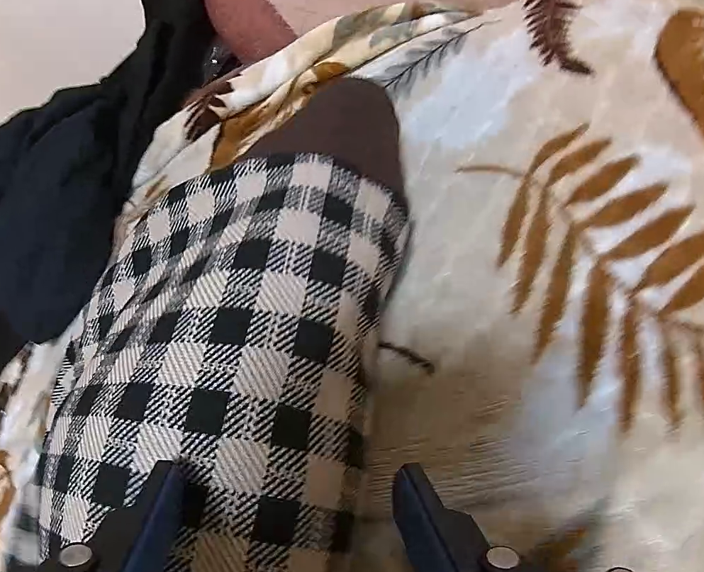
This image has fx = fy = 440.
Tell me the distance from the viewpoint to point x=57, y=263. Along the camera's viewing axis, point x=57, y=263 is 369 millimeters out.
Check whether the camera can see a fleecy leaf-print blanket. yes
